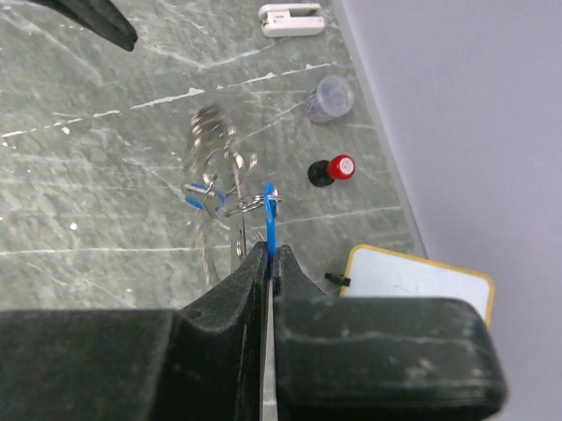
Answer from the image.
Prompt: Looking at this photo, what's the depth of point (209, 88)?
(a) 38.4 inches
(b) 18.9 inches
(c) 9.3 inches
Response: b

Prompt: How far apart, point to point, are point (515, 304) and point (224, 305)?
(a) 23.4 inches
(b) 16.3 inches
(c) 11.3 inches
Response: a

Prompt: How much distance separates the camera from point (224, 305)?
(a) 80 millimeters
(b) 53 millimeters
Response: a

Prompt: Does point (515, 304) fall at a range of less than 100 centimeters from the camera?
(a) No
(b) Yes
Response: b

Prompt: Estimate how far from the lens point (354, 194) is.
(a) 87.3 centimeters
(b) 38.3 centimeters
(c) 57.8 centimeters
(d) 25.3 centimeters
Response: c

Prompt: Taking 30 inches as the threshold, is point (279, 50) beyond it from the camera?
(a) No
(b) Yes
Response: a

